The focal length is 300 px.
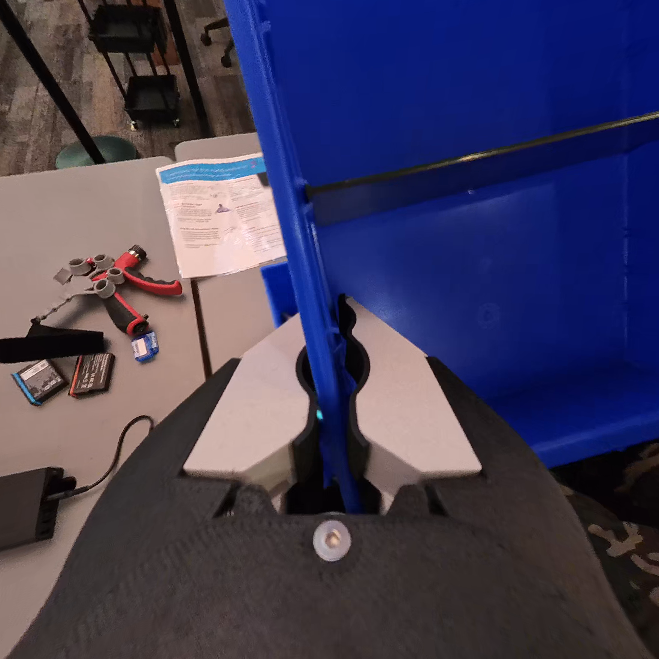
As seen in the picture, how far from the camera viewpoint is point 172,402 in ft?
1.292

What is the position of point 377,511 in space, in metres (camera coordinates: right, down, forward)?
(0.018, 0.066, 0.110)

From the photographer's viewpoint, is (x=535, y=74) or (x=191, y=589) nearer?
(x=191, y=589)

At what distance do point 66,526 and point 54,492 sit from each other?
3.8 cm

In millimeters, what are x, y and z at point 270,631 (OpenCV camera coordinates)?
(-8, 40, 40)

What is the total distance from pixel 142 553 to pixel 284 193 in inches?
3.27

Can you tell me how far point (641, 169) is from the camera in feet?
0.569

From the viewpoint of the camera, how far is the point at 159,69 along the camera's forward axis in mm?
2119

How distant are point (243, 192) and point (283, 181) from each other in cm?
54.5

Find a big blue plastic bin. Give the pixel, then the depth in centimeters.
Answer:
(480, 243), 18.1 centimeters

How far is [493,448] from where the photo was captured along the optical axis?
0.220ft

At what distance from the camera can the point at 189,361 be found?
1.378 feet

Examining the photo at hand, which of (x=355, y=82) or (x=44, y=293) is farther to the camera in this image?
(x=44, y=293)

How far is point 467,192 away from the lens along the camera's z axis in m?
0.174

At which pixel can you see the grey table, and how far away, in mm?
(72, 220), 524 mm

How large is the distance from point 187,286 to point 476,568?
50.9 cm

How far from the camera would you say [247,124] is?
1.865m

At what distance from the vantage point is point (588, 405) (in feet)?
0.581

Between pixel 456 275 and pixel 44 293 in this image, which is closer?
pixel 456 275
